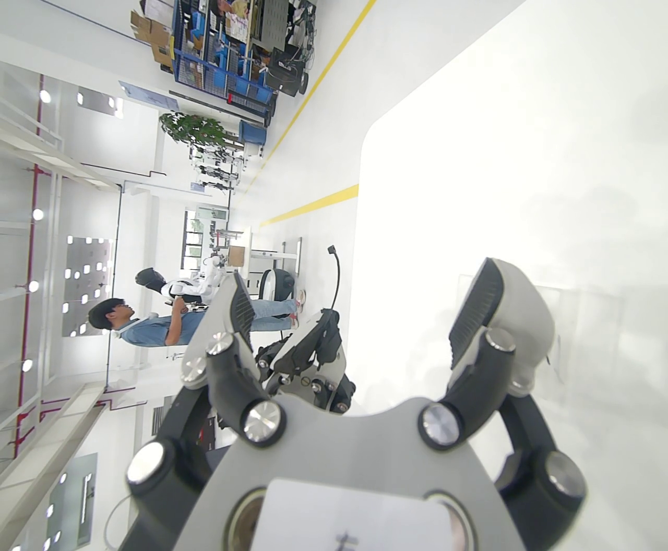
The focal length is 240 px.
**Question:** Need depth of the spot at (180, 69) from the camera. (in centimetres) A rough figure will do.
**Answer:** Close to 399 centimetres.

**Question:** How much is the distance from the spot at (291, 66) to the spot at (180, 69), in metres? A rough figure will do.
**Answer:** Best guess: 2.44 metres.

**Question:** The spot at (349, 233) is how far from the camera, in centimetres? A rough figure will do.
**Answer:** It's 188 centimetres away.

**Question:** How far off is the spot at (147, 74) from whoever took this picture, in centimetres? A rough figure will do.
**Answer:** I'd estimate 404 centimetres.

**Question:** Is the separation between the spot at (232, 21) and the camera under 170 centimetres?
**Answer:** No.

